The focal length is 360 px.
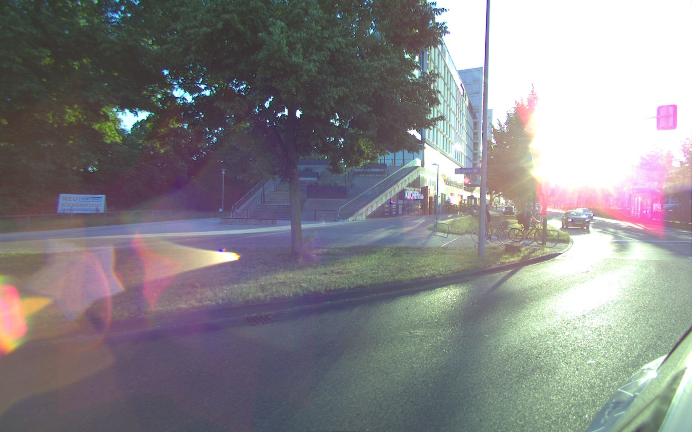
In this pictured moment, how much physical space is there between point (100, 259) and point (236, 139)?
5030 millimetres

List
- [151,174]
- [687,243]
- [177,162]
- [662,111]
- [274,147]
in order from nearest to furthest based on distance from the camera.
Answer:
[274,147]
[662,111]
[687,243]
[151,174]
[177,162]

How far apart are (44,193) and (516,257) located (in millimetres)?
35525

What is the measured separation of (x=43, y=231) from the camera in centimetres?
1752

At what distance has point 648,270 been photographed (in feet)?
29.5

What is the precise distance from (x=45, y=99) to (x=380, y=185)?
33906 millimetres

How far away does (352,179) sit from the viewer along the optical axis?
41.1 m

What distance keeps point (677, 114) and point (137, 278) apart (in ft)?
62.1

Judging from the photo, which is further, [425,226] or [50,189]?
[50,189]

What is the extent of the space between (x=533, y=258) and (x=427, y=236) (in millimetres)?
7063

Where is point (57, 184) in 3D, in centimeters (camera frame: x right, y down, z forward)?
(-2458, -232, 3102)

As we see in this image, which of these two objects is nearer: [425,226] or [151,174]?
[425,226]

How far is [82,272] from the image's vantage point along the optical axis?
8.39 metres

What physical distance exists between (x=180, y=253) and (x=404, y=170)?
1411 inches

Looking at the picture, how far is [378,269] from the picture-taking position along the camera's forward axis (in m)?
8.36

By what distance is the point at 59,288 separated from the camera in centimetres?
650

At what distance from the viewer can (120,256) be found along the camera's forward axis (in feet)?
35.2

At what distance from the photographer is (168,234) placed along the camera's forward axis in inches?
647

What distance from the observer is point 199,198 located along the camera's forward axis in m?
51.6

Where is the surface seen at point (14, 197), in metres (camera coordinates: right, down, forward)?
(-24.39, -1.06, 26.66)

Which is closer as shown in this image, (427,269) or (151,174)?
(427,269)

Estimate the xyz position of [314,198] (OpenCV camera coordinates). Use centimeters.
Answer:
(-268, -129, 3527)

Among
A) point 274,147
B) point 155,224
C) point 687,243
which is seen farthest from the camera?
point 155,224
